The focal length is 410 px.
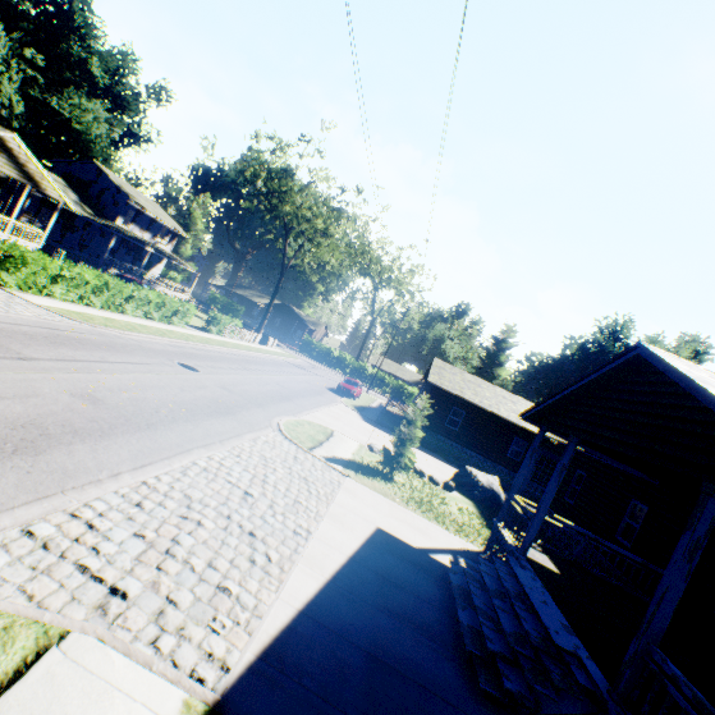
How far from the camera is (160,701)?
407cm

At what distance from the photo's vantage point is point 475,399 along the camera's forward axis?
31366mm

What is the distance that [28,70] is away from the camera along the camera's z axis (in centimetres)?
4409

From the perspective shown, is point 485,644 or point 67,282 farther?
point 67,282

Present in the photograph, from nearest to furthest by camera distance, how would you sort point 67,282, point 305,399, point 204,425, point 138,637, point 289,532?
point 138,637, point 289,532, point 204,425, point 67,282, point 305,399

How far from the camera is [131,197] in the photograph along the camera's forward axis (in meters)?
41.3

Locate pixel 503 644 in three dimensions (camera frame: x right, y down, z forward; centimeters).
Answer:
(254, 501, 749)

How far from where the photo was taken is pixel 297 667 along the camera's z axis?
17.8 ft

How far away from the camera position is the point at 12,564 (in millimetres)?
4695

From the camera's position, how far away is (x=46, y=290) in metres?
18.1

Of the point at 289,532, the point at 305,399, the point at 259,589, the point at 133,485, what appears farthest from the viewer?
the point at 305,399

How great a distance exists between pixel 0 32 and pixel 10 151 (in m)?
32.7

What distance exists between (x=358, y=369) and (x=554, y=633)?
58.6 meters

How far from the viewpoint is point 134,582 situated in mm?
5311

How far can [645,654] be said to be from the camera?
613 cm

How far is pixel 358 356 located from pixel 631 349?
69641 millimetres

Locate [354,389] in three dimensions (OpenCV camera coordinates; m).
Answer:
(-0.30, 2.80, 36.51)

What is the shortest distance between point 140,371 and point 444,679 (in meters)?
12.8

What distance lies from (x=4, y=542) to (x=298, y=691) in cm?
398

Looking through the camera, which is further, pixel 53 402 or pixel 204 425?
pixel 204 425

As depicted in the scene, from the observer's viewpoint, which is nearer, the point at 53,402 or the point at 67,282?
the point at 53,402

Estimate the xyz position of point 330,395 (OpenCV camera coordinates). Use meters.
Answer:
(-2.22, 3.04, 32.89)

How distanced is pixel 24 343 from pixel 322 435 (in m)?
11.0
